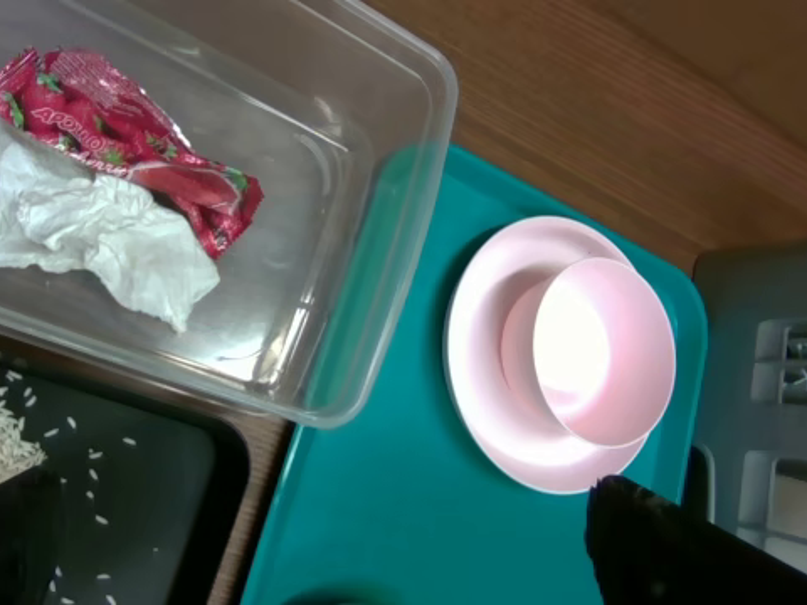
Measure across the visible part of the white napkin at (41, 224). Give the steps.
Real size ≈ 5.6 cm
Edges: (13, 266), (80, 167)
Size in the image = √((80 − 13)² + (266 − 167)²) = 120 px
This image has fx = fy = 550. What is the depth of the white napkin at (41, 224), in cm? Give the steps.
Depth = focal length × real size / size in the image = 550 × 5.6 / 120 = 25.7 cm
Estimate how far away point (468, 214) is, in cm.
38.1
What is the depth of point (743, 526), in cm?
37.0
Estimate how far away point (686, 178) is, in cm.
47.4
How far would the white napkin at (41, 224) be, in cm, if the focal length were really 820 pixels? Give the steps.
Depth = focal length × real size / size in the image = 820 × 5.6 / 120 = 38.3 cm
